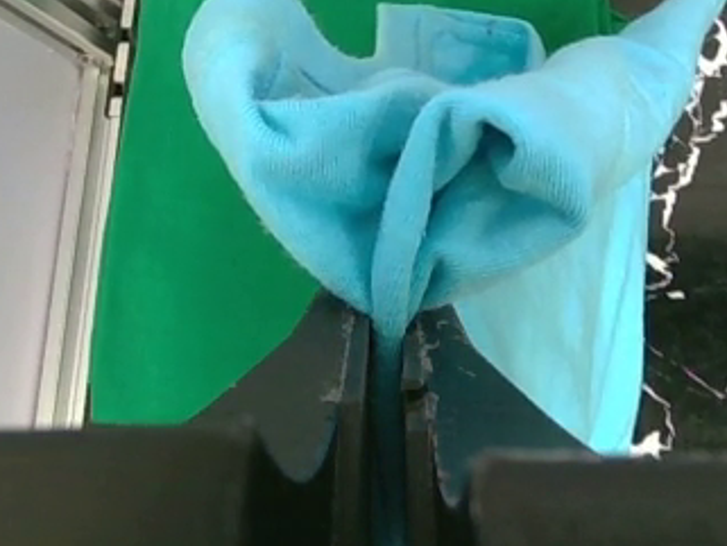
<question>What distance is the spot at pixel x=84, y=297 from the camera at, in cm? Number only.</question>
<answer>45.1</answer>
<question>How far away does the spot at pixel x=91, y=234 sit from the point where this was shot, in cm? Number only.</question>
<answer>45.5</answer>
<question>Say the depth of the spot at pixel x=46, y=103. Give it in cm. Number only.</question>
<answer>44.8</answer>
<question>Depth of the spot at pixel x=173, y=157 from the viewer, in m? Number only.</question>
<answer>0.401</answer>
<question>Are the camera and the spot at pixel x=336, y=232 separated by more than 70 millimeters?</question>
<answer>Yes.</answer>
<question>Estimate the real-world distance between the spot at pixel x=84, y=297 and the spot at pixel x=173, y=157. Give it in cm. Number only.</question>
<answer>9.7</answer>
